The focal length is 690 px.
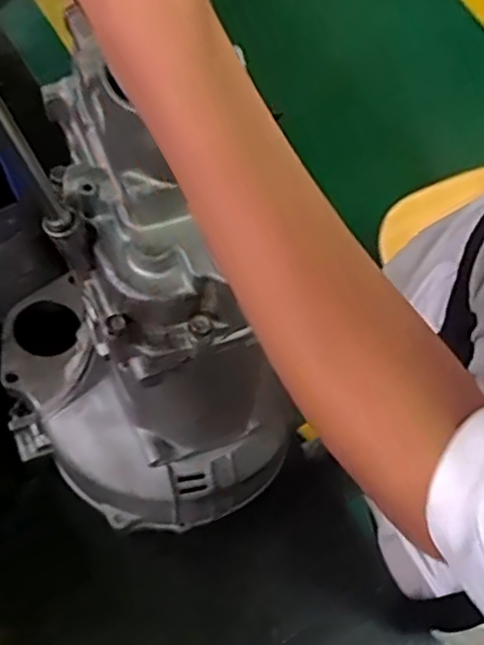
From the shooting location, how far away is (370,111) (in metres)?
2.158

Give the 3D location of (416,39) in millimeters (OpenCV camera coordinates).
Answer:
(503, -769, 2150)

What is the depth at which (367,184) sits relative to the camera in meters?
2.129

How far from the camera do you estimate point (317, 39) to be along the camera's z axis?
2123mm

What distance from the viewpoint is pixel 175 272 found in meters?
0.440

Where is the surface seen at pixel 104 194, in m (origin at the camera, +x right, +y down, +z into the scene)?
(-0.081, -0.071, 0.449)

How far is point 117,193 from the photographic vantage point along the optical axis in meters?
0.450

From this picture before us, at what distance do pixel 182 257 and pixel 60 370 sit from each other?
0.303 m

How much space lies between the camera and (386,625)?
0.656 metres

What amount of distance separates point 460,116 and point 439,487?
2066 millimetres

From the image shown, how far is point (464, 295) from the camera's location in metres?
0.448

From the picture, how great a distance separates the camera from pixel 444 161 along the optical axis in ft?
7.098

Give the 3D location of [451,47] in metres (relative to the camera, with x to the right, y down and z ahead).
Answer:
(0.608, -0.752, 2.153)

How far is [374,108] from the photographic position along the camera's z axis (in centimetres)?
216.0
